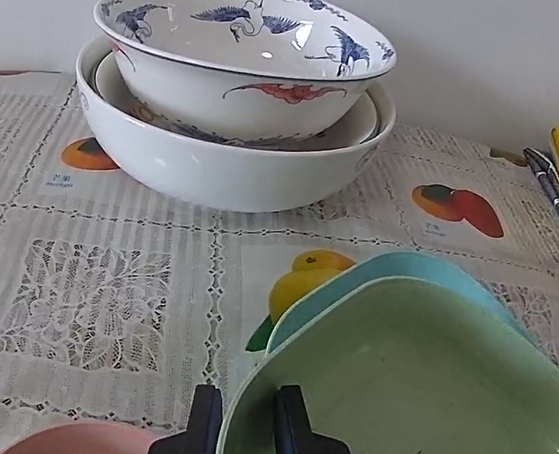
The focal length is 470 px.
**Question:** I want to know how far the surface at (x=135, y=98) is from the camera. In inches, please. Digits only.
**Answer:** 9.9

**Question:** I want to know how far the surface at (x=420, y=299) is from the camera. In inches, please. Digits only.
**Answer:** 6.4

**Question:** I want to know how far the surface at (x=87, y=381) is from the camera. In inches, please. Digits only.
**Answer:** 7.1

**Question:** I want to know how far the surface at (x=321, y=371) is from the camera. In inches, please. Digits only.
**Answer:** 5.3

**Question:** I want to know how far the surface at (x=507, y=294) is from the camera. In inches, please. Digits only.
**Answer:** 11.2

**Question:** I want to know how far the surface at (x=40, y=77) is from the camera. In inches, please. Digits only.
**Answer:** 13.7

